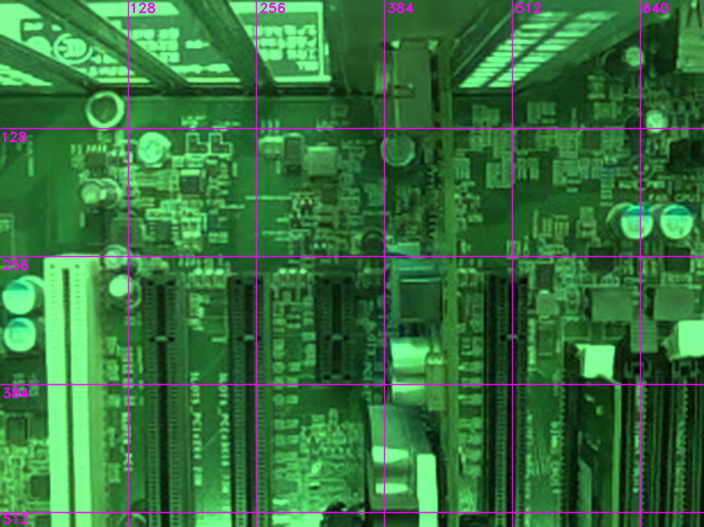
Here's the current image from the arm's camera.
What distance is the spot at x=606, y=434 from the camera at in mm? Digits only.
210
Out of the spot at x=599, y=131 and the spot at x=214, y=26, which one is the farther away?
spot at x=599, y=131
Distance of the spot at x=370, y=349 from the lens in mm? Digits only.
220
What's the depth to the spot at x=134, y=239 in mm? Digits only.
218
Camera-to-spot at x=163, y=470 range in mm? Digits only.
221
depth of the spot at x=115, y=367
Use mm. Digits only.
220
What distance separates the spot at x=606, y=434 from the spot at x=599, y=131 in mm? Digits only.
72
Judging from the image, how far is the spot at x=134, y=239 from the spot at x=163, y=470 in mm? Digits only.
57
